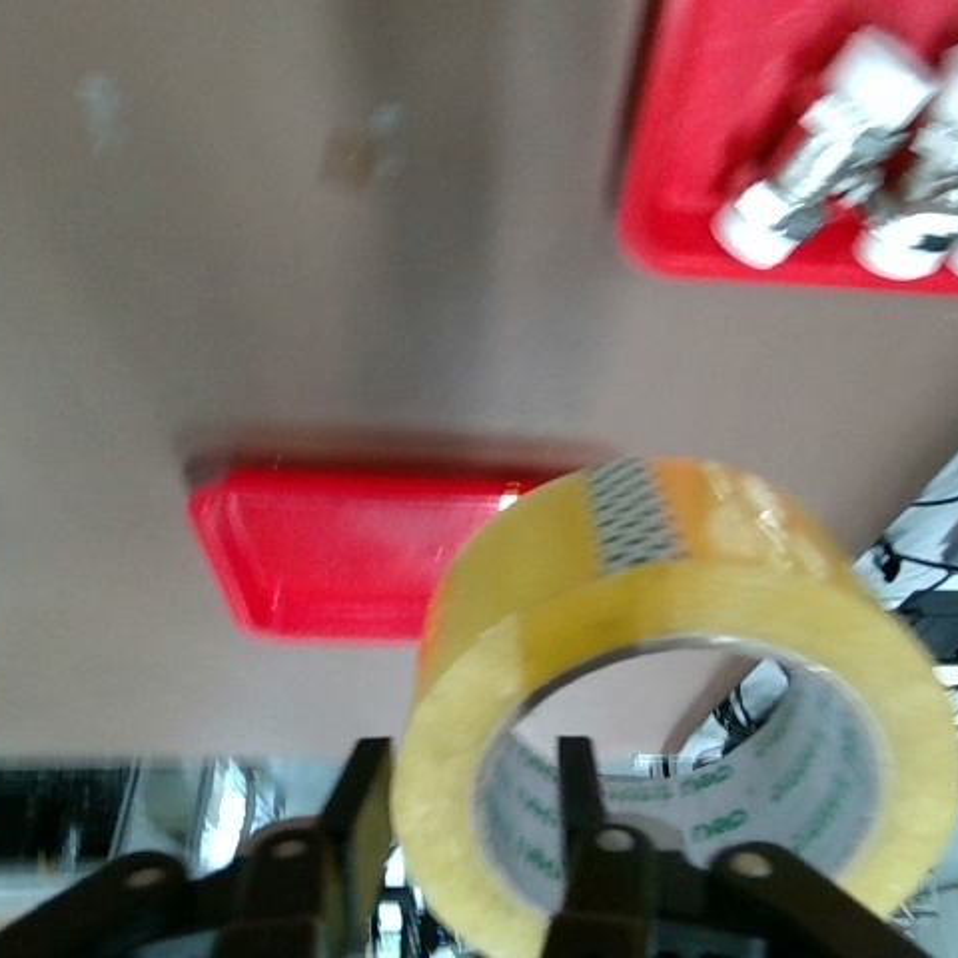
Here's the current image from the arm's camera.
To be in line with the plain red tray at <731, 64>, the fingertips should slide 4 inches right.
In the pointing direction, the distance still to close between the jaws and the plain red tray at <731, 64> is 8 inches.
Centering the claw on the tape at <633, 557> means moving it 1 inch right and 2 inches up.
